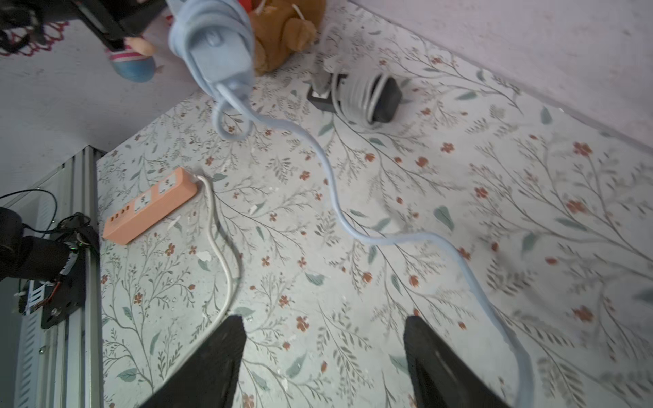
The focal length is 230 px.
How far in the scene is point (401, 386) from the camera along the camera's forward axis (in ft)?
0.752

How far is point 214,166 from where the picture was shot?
0.436 m

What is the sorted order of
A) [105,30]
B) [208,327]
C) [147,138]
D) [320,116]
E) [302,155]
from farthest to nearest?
[147,138] > [320,116] > [302,155] > [208,327] > [105,30]

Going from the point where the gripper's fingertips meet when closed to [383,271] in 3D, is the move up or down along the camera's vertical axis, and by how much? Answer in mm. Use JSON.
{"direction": "down", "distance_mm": 31}

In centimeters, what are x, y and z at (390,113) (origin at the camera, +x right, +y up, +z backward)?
(9.7, 11.7, -32.9)

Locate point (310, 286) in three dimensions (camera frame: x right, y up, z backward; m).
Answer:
(-0.018, -0.105, -0.294)

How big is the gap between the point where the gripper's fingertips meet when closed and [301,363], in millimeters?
208

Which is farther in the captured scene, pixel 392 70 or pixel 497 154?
pixel 392 70

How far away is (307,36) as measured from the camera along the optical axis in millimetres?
436

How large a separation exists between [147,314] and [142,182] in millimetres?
260

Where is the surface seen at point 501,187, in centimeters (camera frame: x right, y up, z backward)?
(22.2, 1.5, -28.4)

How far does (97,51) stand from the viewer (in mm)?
491

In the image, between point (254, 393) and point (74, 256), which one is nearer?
point (254, 393)

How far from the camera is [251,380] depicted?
0.876ft

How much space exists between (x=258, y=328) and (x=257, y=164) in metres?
0.247

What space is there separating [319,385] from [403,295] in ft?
0.426

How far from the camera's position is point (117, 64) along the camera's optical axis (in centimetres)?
43.0

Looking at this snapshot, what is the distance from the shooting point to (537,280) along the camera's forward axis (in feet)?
0.776

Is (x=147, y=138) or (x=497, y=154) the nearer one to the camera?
(x=497, y=154)

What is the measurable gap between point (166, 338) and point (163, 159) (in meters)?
0.334

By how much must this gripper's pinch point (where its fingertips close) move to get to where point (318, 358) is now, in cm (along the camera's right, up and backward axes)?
(-0.6, -11.7, -16.3)

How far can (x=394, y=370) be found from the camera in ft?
0.774

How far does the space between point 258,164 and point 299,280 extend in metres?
0.209

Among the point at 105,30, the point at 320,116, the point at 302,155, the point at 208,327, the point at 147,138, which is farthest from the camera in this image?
the point at 147,138

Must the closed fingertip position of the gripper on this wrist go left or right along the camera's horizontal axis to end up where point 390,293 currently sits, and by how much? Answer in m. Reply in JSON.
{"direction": "right", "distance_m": 0.078}

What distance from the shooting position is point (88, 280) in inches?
15.60

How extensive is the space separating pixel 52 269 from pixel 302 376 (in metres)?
0.465
